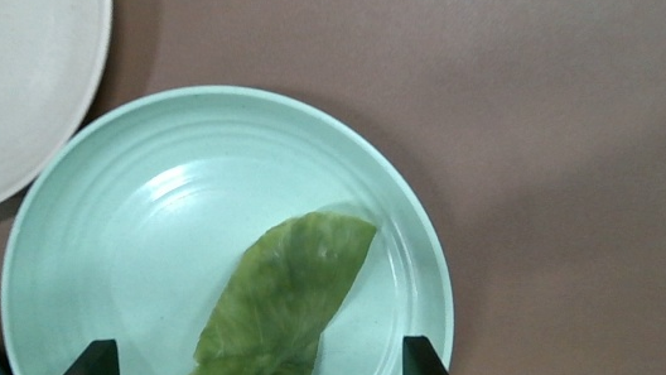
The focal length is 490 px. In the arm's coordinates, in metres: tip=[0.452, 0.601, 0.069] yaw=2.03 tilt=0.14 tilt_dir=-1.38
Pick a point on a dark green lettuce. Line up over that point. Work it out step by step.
Dark green lettuce: pixel (273, 335)
Spot straight below the gripper: (280, 303)
Gap right in the picture ≈ -0.004 m
Gap up in the picture ≈ -0.014 m
Picture right, in the arm's axes = (cos(yaw), sin(yaw)) = (cos(2.03), sin(2.03)) = (-0.443, 0.896)
Picture up, in the arm's axes = (-sin(yaw), cos(yaw)) = (-0.896, -0.443)
Move = gap right * picture right + gap up * picture up = -0.004 * (-0.443, 0.896) + (-0.014) * (-0.896, -0.443) = (0.014, 0.003) m
New position = tip + move = (0.452, 0.601) + (0.014, 0.003) = (0.466, 0.604) m
Distance to move = sqrt(0.014^2 + 0.003^2) = 0.014 m
Lined up before the move (within 0.02 m)? 0.014 < 0.02, so yes
